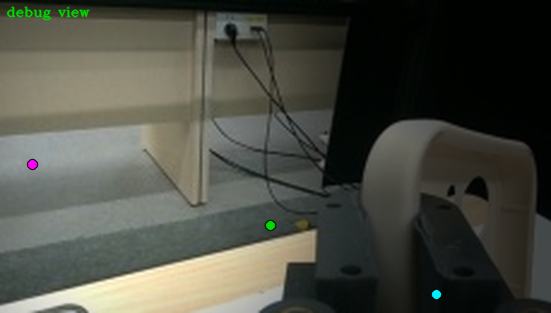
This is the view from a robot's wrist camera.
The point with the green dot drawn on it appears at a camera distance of 1.8 meters.
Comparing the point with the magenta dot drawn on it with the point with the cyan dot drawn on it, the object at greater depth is the point with the magenta dot drawn on it.
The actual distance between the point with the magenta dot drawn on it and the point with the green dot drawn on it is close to 1.0 meters.
